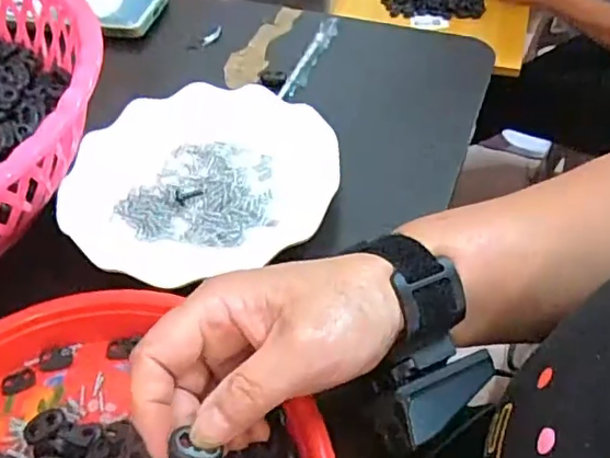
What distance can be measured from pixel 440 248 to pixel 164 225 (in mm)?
197

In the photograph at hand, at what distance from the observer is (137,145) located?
0.457m

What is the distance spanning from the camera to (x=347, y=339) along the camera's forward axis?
0.254m

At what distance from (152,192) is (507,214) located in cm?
24.0

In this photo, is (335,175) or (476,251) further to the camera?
(335,175)

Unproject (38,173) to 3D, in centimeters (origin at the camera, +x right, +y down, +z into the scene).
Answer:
(-15.3, -3.2, 35.4)

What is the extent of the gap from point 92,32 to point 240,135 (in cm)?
12.9

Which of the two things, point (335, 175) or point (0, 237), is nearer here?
point (0, 237)

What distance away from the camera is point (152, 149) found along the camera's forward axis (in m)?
0.459

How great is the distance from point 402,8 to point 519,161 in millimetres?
565

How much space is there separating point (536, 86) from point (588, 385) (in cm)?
89.1

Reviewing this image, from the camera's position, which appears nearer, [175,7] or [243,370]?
[243,370]

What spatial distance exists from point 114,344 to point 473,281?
0.208 meters

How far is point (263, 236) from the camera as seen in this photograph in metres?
0.404

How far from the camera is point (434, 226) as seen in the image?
311mm

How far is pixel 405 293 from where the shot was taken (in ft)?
0.927

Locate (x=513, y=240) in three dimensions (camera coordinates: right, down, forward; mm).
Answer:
(103, 6, 305)

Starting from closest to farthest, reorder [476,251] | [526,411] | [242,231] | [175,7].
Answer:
[526,411] → [476,251] → [242,231] → [175,7]

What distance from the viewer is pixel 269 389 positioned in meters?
0.246

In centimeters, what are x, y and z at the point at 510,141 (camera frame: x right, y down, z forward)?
(47.4, -20.0, 142.2)

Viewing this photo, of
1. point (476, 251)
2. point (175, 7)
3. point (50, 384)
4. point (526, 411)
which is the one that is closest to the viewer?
point (526, 411)

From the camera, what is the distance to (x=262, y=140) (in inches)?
18.17

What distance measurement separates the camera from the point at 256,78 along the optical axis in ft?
1.730
